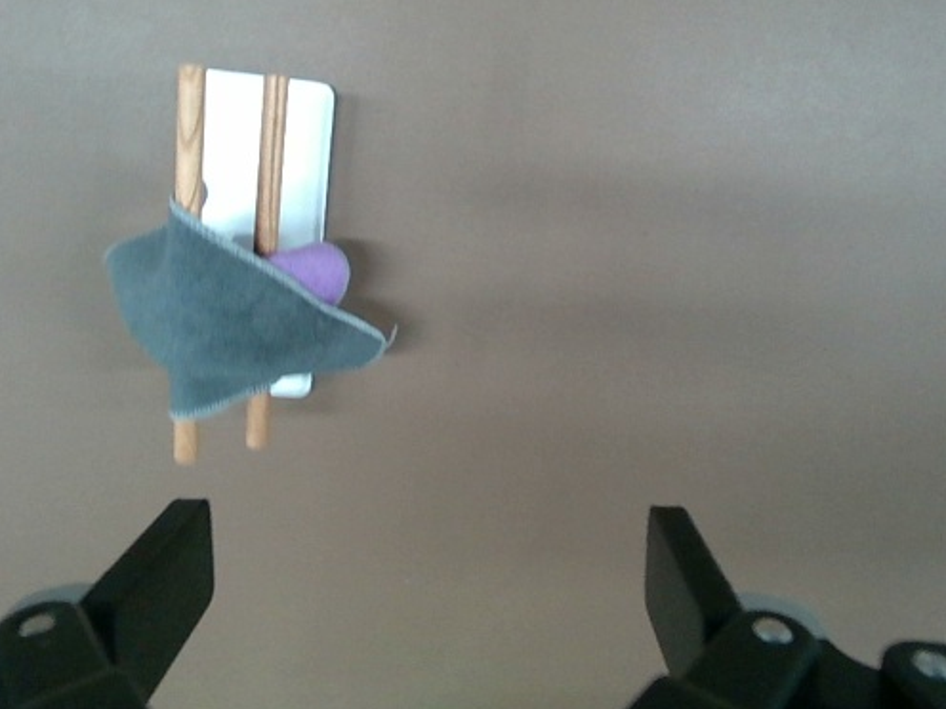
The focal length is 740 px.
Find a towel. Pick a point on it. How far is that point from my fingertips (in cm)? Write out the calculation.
Where the fingertips would meet: at (432, 546), depth ≈ 16.4 cm
Towel: at (208, 307), depth ≈ 43.2 cm
Ahead = object depth - fingertip depth = 43.2 - 16.4 = 26.8 cm
Right of the fingertips ≈ -14.8 cm
Down from the fingertips ≈ -3.9 cm
Total distance = sqrt(ahead^2 + right^2 + down^2) = sqrt(26.8^2 + (-14.8)^2 + (-3.9)^2) = 30.9 cm
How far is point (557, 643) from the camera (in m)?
0.658
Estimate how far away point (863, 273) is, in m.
0.614
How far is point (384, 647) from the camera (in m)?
0.642
